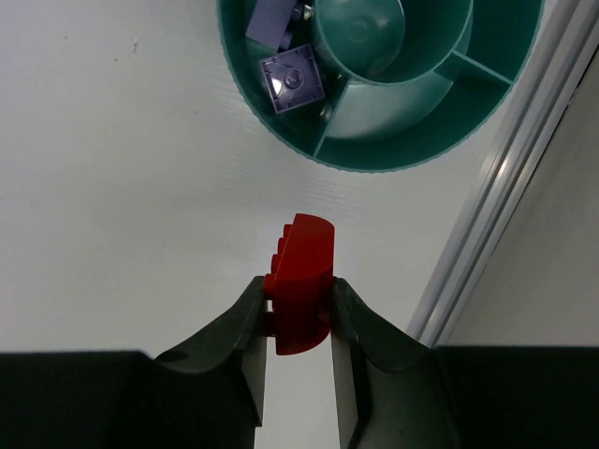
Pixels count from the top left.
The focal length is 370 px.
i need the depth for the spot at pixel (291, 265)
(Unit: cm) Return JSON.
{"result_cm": 13}
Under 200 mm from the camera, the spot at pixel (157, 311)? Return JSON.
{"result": false}
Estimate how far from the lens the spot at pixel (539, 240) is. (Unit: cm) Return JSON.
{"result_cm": 31}
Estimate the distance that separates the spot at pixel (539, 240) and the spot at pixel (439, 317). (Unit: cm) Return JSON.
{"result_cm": 11}
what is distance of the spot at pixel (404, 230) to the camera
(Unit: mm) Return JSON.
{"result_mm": 309}
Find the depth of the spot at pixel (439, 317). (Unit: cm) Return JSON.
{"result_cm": 35}
